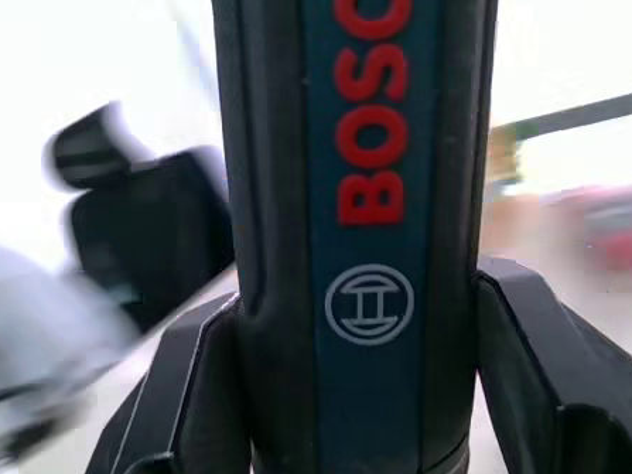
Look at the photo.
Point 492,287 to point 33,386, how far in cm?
about 22.2 centimeters
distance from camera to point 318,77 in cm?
about 6.1 centimeters
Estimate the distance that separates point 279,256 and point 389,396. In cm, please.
about 2.5 centimeters
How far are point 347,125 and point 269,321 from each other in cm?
about 2.7 centimeters
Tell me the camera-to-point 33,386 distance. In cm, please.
about 23.2 centimeters
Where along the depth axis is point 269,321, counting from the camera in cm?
about 7.3 centimeters
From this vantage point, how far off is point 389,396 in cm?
about 7.5 centimeters
